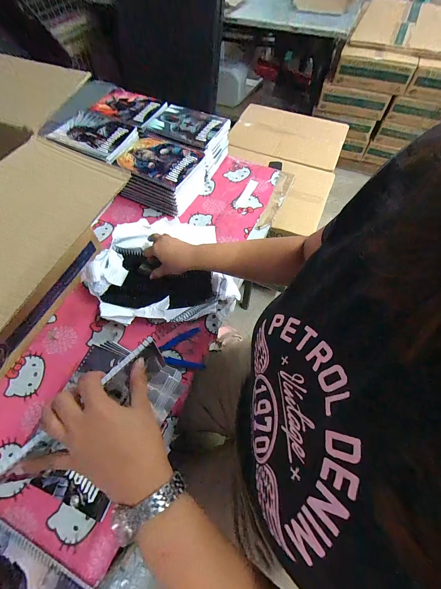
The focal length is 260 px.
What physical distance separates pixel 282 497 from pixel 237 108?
2.573m

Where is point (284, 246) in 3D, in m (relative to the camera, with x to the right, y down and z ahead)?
(0.112, -0.084, 0.460)

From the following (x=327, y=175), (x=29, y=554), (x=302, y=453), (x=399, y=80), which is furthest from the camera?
(x=399, y=80)

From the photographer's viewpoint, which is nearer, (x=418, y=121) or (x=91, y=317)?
(x=91, y=317)

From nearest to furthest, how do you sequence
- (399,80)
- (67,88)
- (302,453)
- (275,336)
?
(302,453)
(275,336)
(67,88)
(399,80)

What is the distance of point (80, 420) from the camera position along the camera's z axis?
0.813 feet

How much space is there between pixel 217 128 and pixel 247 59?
5.167ft

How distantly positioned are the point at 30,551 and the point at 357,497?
0.500 m

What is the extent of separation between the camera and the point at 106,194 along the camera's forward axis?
0.392 metres

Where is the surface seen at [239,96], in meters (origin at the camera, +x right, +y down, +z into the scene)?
(0.149, -1.568, 2.084)

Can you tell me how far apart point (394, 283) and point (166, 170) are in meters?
0.626

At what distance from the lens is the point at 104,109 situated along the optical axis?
2.581 feet

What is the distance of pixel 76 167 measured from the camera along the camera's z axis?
0.407 meters

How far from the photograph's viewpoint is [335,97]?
152.8cm

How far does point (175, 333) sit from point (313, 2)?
7.460 ft

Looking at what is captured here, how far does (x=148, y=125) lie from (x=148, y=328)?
580mm

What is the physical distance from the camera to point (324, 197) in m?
1.059

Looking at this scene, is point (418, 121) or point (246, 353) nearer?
point (246, 353)

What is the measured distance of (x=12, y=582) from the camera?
374 mm

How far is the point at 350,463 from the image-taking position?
17.9 cm

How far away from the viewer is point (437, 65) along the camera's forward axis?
4.588 feet

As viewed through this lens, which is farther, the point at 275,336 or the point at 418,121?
the point at 418,121

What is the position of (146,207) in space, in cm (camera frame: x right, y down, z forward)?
(-21.1, -24.6, 74.7)
